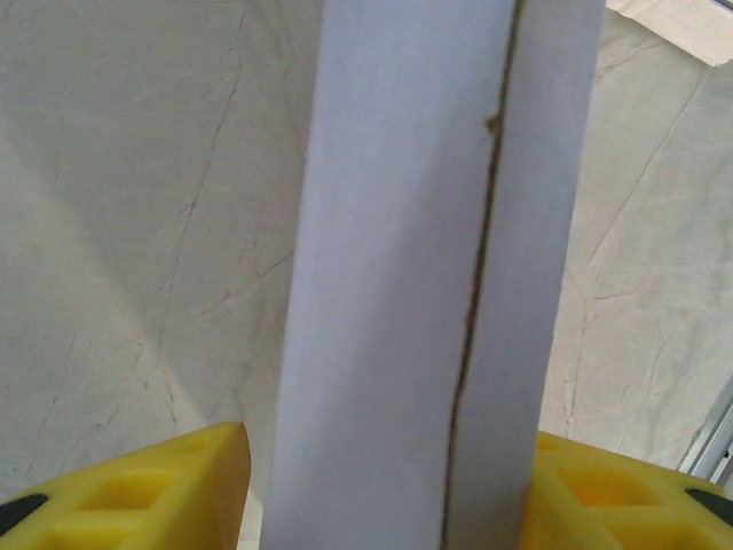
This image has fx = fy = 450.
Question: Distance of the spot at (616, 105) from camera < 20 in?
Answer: Yes

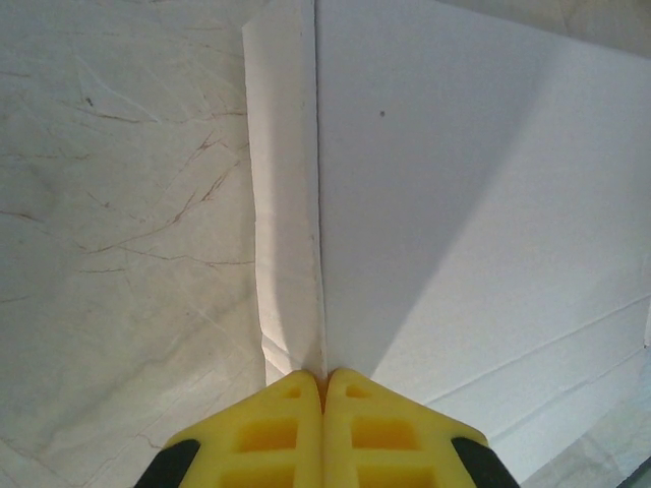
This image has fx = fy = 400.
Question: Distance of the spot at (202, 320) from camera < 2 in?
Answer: No

